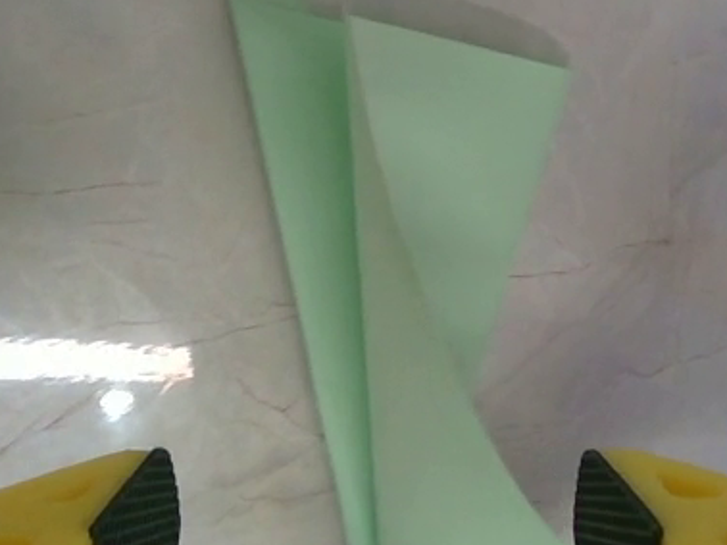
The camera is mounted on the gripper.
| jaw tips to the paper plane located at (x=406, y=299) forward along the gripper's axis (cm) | 6.8 |
